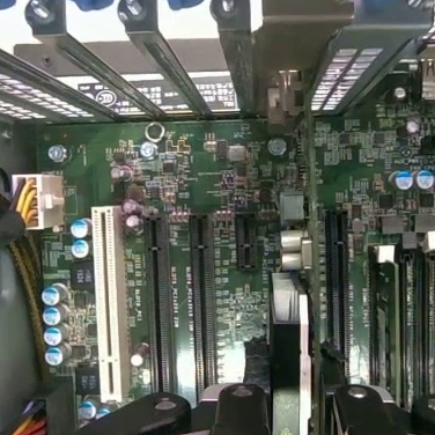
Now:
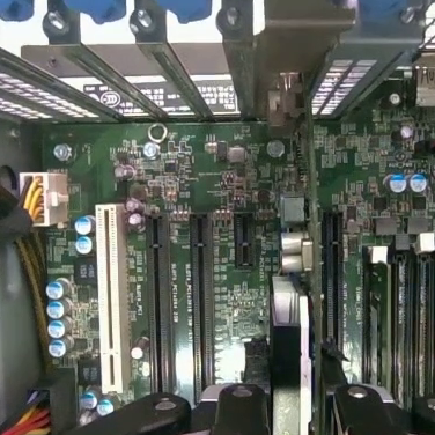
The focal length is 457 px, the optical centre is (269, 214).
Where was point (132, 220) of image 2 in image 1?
[130, 222]
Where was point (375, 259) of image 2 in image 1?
[381, 259]
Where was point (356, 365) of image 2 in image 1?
[364, 368]
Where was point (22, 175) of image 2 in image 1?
[15, 177]
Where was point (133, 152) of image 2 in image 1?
[130, 152]
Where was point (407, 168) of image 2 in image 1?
[414, 164]
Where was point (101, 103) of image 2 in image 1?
[96, 102]
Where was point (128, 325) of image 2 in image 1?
[128, 331]
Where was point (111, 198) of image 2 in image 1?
[108, 200]
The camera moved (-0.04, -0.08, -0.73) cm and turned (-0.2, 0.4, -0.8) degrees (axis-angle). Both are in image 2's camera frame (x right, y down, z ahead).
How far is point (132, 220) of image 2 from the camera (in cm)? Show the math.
Same point in image 1: (130, 222)
Lens distortion: small
With the camera's turn undone = (130, 222) rotated by (0.2, -0.4, 0.8) degrees = (126, 218)
Parallax in x = 126 − 132 = -6 px, too small to triangulate
Depth ≈ 20.8 cm
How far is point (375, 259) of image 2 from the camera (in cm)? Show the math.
Same point in image 1: (381, 259)
Lens distortion: small
With the camera's turn undone = (381, 259) rotated by (0.2, -0.4, 0.8) degrees = (377, 259)
Parallax in x = 377 − 375 = 2 px, too small to triangulate
Depth ≈ 19.9 cm
